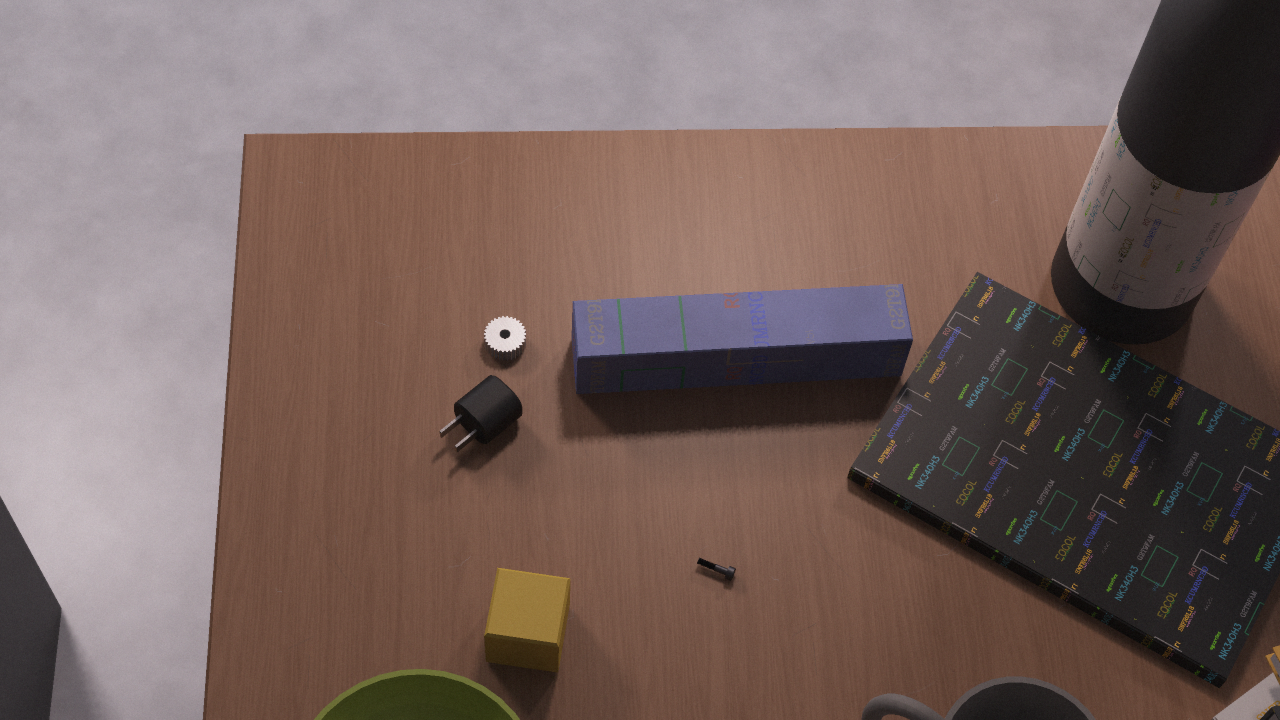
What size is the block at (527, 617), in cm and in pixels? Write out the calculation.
Real size ≈ 5.1 cm
Edges: (520, 666), (534, 573)
Size in the image = √((534 − 520)² + (666 − 573)²) = 94 px
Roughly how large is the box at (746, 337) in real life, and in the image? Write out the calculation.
Real size ≈ 19.1 cm
Edges: (572, 347), (910, 329)
Size in the image = √((910 − 572)² + (347 − 329)²) = 338 px
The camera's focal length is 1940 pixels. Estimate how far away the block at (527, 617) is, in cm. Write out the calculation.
Distance = focal length × real size ÷ size in the image = 1940 × 5.1 ÷ 94 = 105.3 cm
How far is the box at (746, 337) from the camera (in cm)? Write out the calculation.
Distance = focal length × real size ÷ size in the image = 1940 × 19.1 ÷ 338 = 109.6 cm
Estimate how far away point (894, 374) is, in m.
1.123
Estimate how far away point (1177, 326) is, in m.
1.142
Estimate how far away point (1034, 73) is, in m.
2.215
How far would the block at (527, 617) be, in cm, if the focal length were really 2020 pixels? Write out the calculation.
Distance = focal length × real size ÷ size in the image = 2020 × 5.1 ÷ 94 = 109.6 cm
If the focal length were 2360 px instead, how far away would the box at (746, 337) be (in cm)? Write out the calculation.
Distance = focal length × real size ÷ size in the image = 2360 × 19.1 ÷ 338 = 133.4 cm
